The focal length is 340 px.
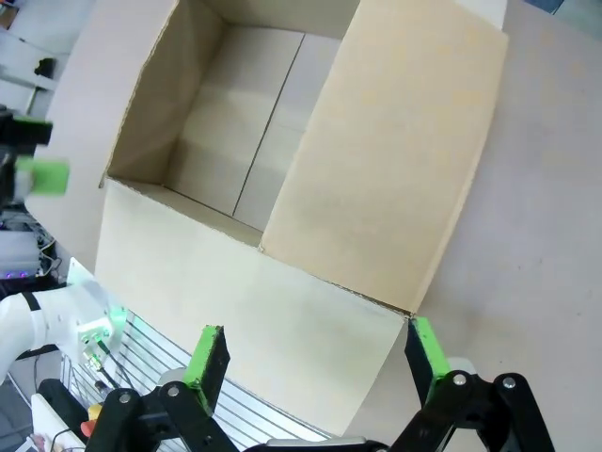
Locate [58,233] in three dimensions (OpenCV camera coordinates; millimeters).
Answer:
(-457, -1, 529)

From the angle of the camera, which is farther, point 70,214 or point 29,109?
point 29,109

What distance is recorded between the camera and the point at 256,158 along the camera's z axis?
1.284 ft

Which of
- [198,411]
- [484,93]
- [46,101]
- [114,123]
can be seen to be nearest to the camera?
[198,411]

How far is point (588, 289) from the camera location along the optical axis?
0.270 m

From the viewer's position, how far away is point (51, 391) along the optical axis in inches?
37.42

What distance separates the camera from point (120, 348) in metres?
0.654

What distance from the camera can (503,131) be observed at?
30.4 cm

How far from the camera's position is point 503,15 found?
8.22 inches

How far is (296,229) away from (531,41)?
35.2 cm

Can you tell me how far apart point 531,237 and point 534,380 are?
0.158 metres

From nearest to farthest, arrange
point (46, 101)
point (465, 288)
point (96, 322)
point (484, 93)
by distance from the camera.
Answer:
point (484, 93) < point (465, 288) < point (96, 322) < point (46, 101)

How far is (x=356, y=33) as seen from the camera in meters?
0.208

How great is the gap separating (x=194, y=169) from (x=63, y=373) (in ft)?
2.605

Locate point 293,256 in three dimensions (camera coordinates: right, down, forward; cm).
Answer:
(-0.6, 1.6, 23.2)

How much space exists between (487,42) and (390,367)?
1.061 ft

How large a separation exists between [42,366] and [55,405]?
160.7 cm

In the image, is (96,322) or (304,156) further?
(96,322)

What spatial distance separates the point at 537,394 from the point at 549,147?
26.9 cm

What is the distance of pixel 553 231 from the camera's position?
11.27 inches

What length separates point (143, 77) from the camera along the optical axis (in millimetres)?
332

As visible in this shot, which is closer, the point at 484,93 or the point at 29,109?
the point at 484,93

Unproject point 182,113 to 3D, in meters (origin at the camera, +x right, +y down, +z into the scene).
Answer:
(-0.159, -0.159, 0.415)
